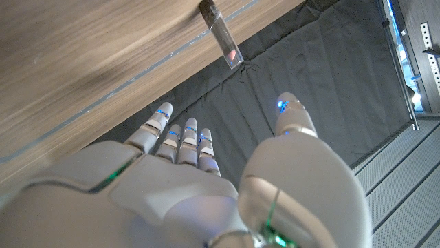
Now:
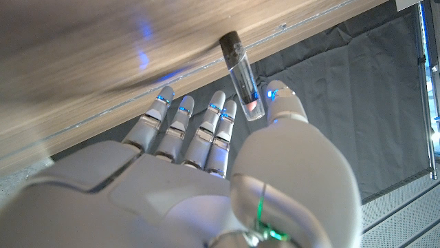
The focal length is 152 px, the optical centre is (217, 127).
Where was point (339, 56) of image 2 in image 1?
[313, 30]
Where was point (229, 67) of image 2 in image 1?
[209, 27]
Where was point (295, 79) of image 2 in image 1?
[276, 58]
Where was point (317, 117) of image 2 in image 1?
[302, 91]
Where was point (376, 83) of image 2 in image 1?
[349, 50]
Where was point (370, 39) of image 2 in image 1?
[337, 11]
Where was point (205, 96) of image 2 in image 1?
[196, 88]
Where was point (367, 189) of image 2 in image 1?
[359, 150]
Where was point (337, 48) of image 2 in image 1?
[309, 24]
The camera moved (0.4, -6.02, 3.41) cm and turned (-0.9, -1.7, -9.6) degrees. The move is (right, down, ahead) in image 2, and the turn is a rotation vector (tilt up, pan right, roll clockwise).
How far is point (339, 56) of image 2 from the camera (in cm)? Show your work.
Match in image 1: (313, 30)
Lens distortion: small, but non-square pixels can throw off triangulation
Estimated depth ≈ 63.3 cm
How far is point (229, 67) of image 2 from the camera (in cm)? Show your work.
Match in image 1: (209, 27)
Lens distortion: small, but non-square pixels can throw off triangulation
Estimated depth ≈ 14.4 cm
